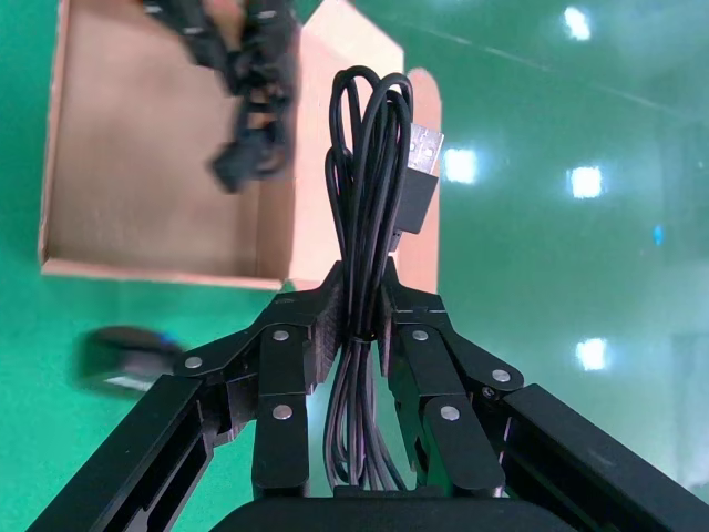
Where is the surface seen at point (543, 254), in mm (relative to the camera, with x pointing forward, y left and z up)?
(687, -263, 16)

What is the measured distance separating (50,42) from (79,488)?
40.9 centimetres

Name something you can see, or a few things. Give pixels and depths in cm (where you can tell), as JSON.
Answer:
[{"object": "mouse", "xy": [125, 359]}, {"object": "box", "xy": [136, 166], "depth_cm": 38.6}]

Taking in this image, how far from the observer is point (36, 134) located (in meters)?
0.354

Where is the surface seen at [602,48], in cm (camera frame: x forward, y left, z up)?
(82.4, -41.2, 36.3)

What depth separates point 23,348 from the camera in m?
0.339

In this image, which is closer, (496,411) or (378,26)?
(496,411)

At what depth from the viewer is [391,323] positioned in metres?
0.124

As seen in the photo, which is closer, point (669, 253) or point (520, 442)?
point (520, 442)

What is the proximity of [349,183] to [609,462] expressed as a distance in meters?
0.099

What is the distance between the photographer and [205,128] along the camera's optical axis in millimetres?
421

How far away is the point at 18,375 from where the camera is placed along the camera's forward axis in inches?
13.21

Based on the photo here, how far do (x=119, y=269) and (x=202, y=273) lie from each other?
67 millimetres

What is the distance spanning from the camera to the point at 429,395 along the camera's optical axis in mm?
92

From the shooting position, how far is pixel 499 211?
0.642 metres

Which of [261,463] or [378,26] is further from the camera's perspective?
[378,26]

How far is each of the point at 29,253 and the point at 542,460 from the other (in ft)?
1.246

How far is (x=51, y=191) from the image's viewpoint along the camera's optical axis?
0.337 metres
